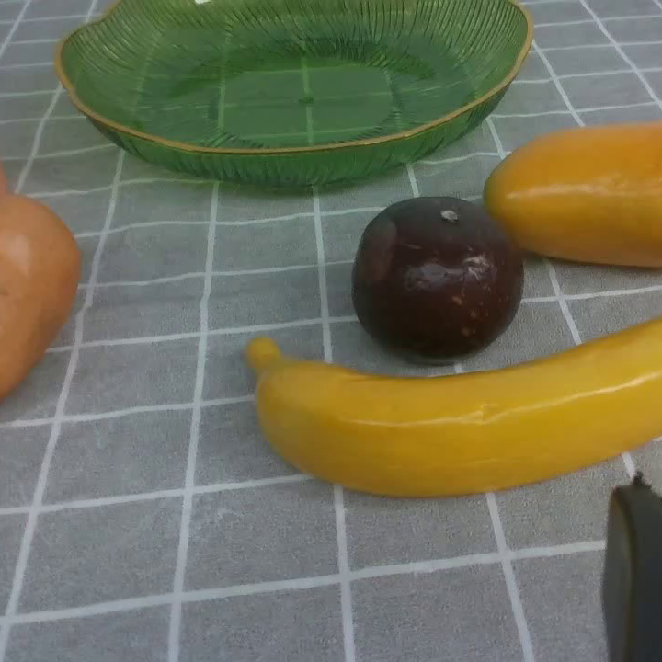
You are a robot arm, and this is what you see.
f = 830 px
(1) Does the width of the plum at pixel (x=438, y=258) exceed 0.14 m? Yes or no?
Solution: no
